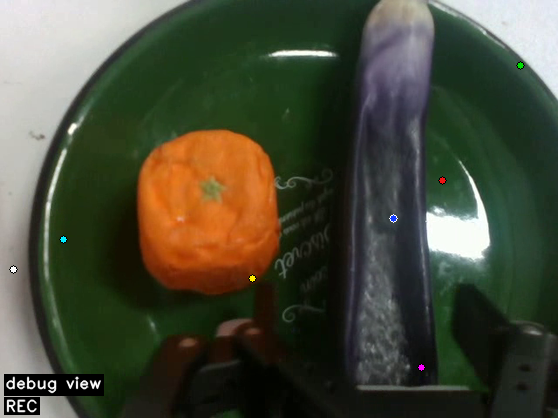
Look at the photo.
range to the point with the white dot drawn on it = 21 centimeters
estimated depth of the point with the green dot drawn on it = 23 centimeters
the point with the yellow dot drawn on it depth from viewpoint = 20 centimeters
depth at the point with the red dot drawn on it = 25 centimeters
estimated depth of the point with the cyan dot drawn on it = 20 centimeters
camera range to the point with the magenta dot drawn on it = 19 centimeters
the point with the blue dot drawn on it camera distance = 20 centimeters
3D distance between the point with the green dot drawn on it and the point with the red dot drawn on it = 6 centimeters
